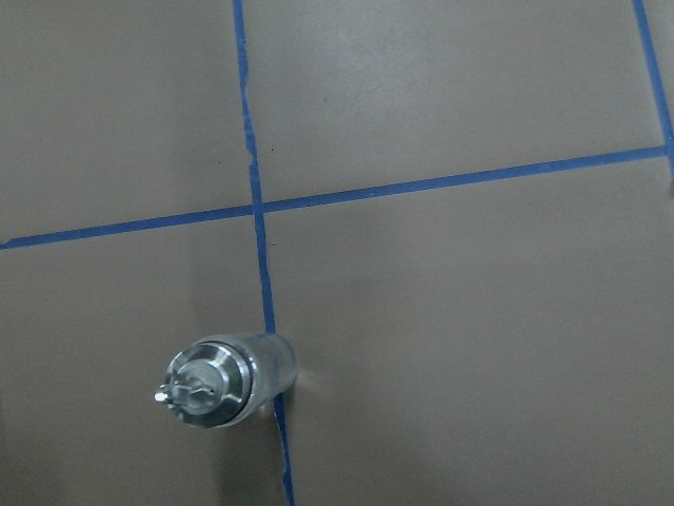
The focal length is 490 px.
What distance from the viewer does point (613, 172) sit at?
0.468m

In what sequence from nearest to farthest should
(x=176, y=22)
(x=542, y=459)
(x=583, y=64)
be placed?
(x=542, y=459) → (x=583, y=64) → (x=176, y=22)

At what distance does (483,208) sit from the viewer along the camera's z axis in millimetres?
471

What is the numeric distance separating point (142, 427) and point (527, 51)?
52.7cm

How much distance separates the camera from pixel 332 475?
0.449m

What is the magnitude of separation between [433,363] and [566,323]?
12.9 centimetres

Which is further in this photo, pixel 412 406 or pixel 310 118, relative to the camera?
pixel 310 118

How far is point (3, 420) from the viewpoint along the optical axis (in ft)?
1.551

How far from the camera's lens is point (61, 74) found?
51.5 centimetres

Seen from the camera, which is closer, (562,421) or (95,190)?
(562,421)

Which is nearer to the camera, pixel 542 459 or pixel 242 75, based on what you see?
pixel 542 459

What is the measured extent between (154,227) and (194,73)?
0.165 metres

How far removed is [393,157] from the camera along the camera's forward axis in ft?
1.582

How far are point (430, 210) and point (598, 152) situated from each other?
0.564 feet

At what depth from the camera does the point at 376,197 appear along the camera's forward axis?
47.8 centimetres

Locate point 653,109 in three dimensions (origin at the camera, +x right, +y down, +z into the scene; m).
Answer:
(0.307, -0.138, 0.472)

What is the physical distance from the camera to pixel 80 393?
0.472 meters

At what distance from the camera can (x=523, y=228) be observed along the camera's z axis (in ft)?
1.530

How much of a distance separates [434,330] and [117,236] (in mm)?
327

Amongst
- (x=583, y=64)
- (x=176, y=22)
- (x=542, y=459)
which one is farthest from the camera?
(x=176, y=22)

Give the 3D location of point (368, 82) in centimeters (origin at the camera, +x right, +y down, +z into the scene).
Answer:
(3.0, -17.1, 49.3)

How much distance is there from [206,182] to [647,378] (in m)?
0.457

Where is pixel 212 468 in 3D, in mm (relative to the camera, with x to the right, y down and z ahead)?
(-118, 204, 456)
